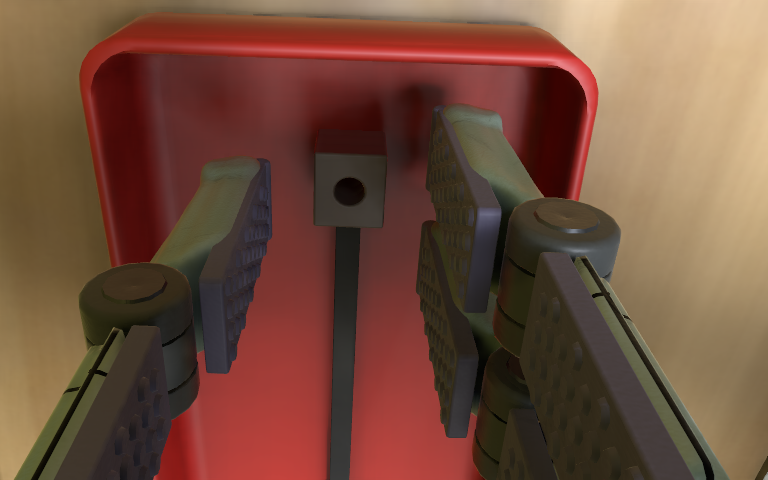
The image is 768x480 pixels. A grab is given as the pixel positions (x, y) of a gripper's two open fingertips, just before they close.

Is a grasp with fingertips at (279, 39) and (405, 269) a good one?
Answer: No

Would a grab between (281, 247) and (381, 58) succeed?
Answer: No

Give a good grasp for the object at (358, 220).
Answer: [[265, 167], [430, 169]]

